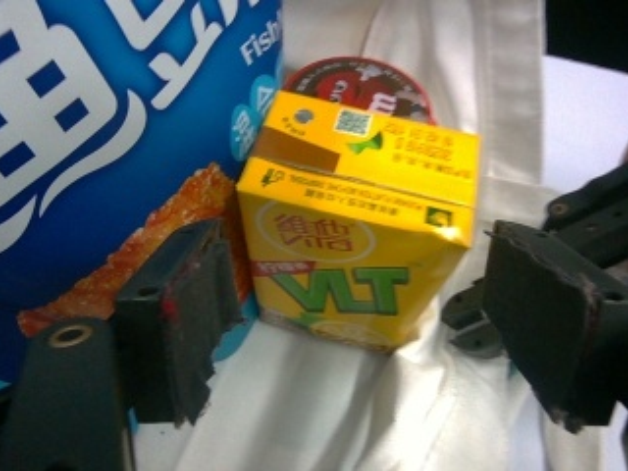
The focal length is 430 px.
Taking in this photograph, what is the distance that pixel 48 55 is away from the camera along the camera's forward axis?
74 mm

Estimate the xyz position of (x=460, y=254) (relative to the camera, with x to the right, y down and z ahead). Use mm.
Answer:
(38, 5, 111)

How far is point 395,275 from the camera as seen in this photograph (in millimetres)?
131

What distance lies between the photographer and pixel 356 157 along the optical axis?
0.118 meters

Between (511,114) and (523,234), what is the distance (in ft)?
0.431

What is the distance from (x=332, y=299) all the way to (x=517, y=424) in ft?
0.348

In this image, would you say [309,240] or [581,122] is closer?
[309,240]

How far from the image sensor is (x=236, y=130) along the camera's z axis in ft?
0.420

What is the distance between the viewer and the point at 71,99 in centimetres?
7.9

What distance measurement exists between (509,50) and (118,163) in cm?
17.7

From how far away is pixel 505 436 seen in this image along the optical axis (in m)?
0.160

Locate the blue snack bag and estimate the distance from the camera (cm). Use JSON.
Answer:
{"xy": [50, 126], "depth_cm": 7.7}

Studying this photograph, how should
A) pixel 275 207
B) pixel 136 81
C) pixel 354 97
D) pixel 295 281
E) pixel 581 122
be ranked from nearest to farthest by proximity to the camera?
pixel 136 81
pixel 275 207
pixel 295 281
pixel 354 97
pixel 581 122

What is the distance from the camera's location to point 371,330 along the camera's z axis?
17.1cm

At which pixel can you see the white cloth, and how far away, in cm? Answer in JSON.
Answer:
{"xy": [334, 413], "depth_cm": 18.4}

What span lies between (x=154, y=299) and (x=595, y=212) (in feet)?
0.558

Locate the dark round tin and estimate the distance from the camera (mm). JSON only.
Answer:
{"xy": [358, 79], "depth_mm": 184}

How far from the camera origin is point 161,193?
4.29 inches

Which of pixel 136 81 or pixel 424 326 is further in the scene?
pixel 424 326

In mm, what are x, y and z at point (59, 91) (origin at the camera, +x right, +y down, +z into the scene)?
(-46, -26, 77)

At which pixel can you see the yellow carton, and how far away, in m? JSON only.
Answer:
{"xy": [358, 222], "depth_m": 0.112}
